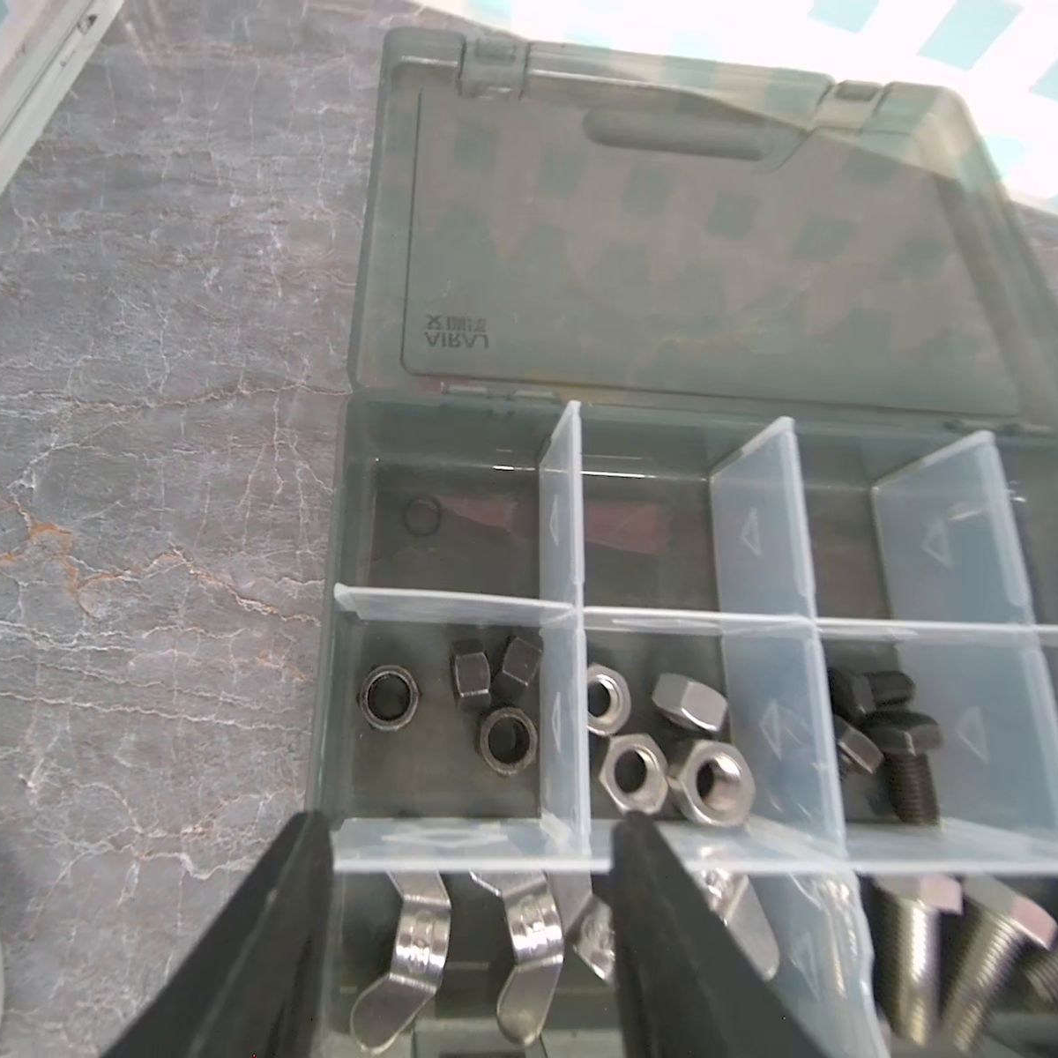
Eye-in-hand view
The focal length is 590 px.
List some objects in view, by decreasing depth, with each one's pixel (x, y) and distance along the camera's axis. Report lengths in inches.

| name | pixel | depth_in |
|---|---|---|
| black hex bolt | [889, 689] | 8.7 |
| dark metal nut | [507, 736] | 8.5 |
| dark metal nut | [388, 697] | 8.4 |
| black hex bolt | [905, 737] | 8.2 |
| dark metal nut | [521, 659] | 8.1 |
| dark metal nut | [856, 751] | 8.1 |
| dark metal nut | [470, 666] | 7.9 |
| silver hex bolt | [912, 906] | 7.7 |
| silver hex bolt | [1005, 922] | 7.7 |

